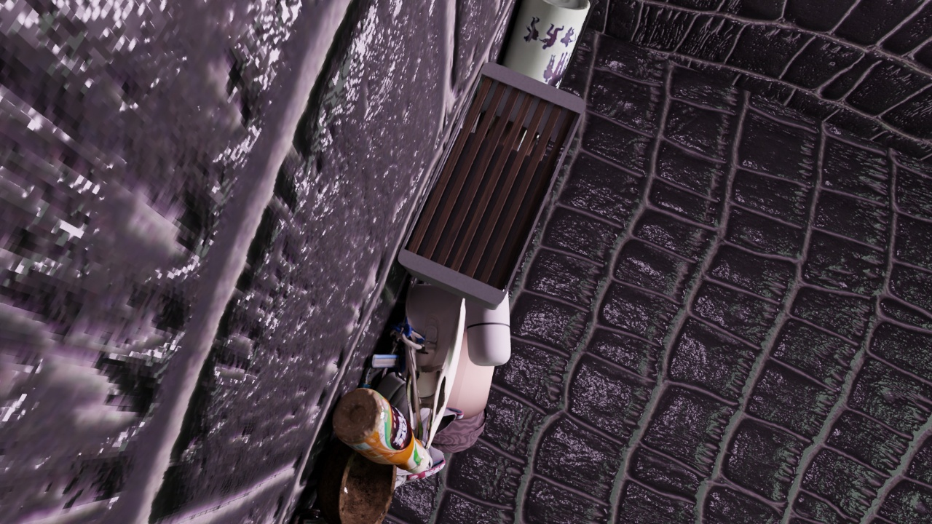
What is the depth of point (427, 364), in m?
0.810
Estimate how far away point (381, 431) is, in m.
0.700
